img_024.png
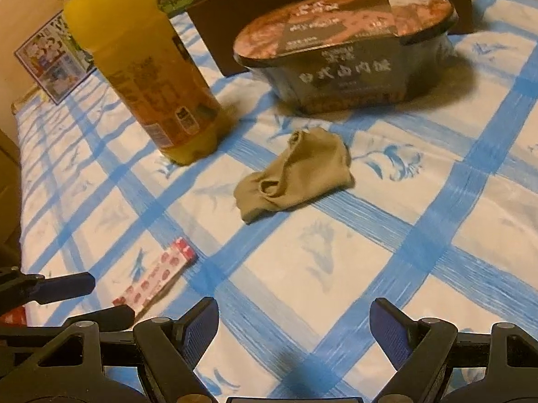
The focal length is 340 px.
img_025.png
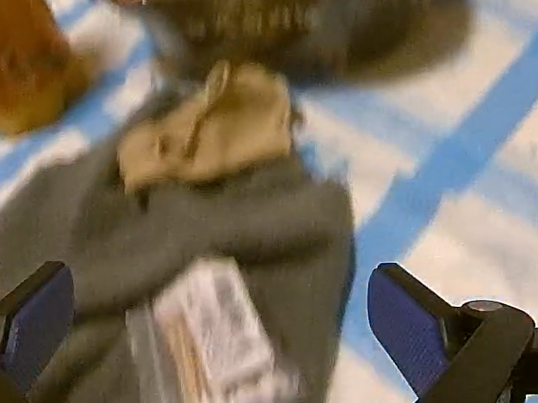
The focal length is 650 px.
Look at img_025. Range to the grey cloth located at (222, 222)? Roughly 30.6 centimetres from the viewpoint.
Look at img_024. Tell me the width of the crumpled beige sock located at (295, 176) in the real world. Probably around 4.7 centimetres.
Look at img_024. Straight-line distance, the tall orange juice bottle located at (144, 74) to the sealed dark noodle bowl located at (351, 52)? Approximately 18.4 centimetres.
